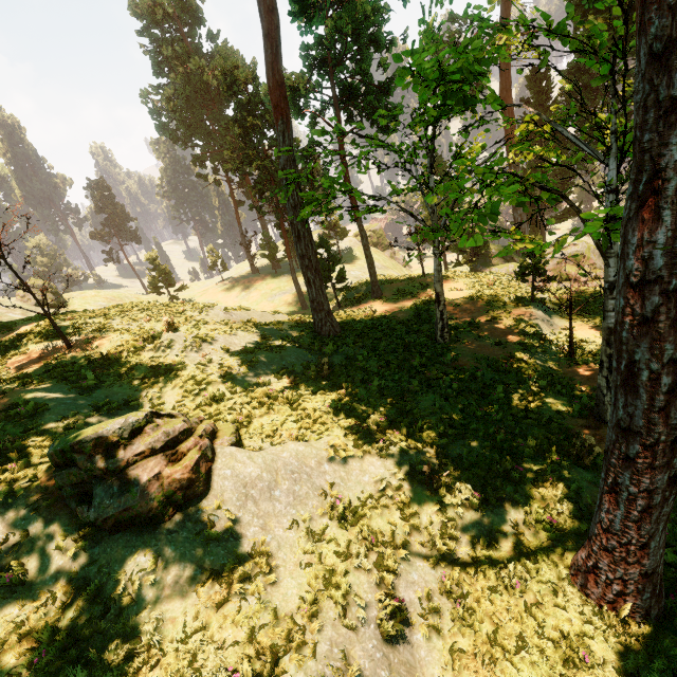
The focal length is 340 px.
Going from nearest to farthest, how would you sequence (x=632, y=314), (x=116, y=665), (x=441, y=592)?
1. (x=632, y=314)
2. (x=116, y=665)
3. (x=441, y=592)

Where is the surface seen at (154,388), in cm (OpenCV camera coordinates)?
(-607, 166, 1120)

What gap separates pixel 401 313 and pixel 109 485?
15.4 meters

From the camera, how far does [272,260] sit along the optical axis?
4981cm

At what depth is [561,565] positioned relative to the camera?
687 centimetres

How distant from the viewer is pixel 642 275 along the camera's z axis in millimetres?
3713

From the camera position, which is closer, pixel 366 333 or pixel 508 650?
pixel 508 650

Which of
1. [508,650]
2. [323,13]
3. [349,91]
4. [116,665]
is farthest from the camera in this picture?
[349,91]

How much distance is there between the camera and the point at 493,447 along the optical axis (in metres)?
9.38

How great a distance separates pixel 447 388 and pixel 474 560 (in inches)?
214

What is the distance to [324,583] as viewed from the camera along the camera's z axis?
20.8 feet

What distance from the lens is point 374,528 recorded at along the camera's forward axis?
296 inches

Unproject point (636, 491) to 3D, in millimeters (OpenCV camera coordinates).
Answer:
(4271, 2193, 4855)

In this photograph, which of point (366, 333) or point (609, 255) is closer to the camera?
point (609, 255)

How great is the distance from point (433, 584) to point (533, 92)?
158ft

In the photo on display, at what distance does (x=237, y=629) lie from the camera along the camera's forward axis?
5512mm

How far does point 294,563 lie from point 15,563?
16.5ft

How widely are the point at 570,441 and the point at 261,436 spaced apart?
8606mm

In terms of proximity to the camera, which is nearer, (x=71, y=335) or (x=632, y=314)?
(x=632, y=314)

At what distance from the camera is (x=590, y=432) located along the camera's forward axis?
388 inches

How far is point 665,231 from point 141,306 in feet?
65.7

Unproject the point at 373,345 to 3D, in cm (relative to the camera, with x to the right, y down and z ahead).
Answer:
(163, 32, 1562)

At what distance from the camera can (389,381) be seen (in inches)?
496
